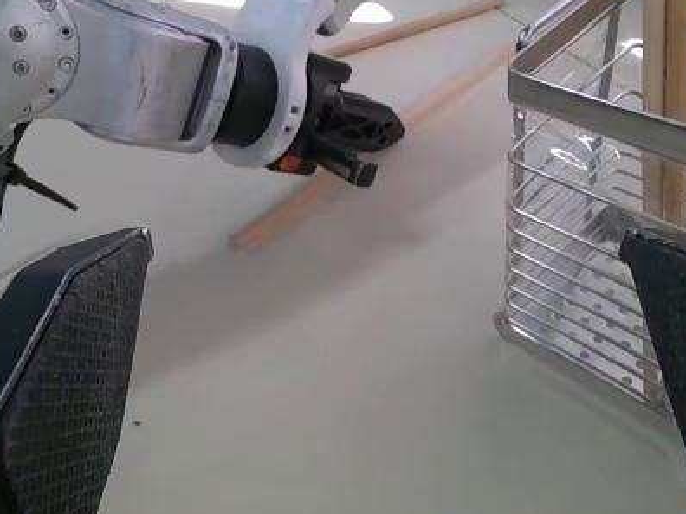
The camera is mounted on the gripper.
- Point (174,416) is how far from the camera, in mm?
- 295 millimetres
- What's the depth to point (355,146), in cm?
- 36.7 centimetres
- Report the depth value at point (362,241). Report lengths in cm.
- 35.4 centimetres
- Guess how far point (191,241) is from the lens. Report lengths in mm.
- 368 millimetres
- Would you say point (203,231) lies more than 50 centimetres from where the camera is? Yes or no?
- No
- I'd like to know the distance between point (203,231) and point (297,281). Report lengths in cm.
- 6.8 centimetres
